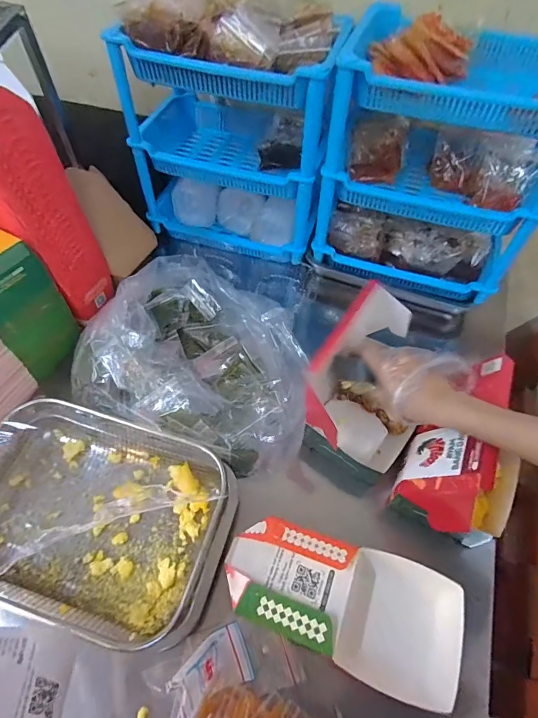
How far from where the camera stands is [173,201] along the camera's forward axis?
788 mm

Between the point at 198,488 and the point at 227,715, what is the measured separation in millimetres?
219

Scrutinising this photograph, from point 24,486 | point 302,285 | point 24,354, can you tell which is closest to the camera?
point 24,486

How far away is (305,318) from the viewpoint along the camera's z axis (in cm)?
84.4

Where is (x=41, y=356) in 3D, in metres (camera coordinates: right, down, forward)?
(-0.354, -0.003, 0.629)

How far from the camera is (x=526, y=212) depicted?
521mm

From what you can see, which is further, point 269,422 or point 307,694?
point 269,422

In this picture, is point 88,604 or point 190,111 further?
point 190,111

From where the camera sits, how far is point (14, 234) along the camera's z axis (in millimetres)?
538

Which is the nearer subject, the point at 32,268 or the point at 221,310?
the point at 32,268

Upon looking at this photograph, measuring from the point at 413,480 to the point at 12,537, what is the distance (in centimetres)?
47.7

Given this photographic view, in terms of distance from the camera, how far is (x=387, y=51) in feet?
1.690

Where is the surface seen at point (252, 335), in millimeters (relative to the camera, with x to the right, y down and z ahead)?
(-25, -35, 608)

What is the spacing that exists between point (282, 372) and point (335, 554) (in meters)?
0.245

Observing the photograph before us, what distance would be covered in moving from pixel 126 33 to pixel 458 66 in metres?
0.432

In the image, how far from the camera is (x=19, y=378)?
60.4cm

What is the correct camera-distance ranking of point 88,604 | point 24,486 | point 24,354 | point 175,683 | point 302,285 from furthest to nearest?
point 302,285
point 24,354
point 24,486
point 88,604
point 175,683

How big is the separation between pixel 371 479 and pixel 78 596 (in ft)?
1.205

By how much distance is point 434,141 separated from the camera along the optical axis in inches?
24.91

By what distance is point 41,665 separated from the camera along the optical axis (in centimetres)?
28.3

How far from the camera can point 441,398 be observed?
1.383ft

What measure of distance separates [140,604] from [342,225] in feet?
1.977

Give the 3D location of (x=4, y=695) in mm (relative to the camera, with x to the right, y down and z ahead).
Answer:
(-168, 214, 256)
